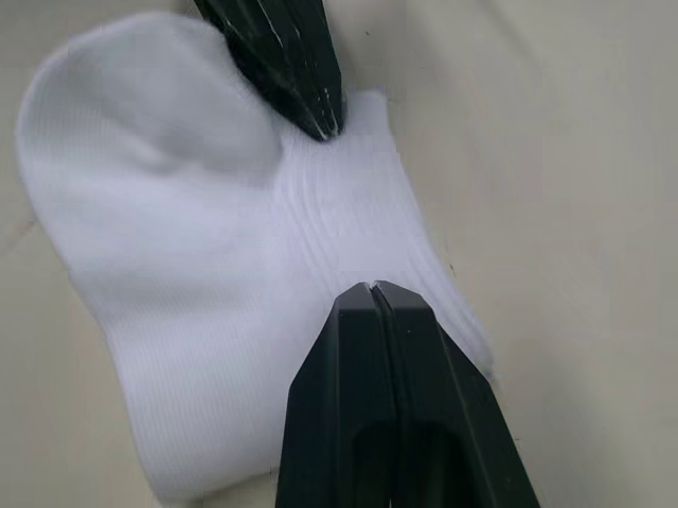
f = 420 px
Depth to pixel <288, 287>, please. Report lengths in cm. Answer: It's roughly 10.3 centimeters from the lens.
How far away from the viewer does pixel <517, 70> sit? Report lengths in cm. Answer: Its depth is about 15.1 centimeters.
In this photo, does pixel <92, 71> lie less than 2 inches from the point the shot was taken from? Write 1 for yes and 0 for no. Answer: 0
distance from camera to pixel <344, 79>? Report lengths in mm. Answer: 145 millimeters or so.
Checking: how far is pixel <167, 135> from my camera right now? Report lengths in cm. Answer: About 10.9 centimeters.
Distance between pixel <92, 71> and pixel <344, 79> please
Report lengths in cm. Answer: It's about 7.9 centimeters.
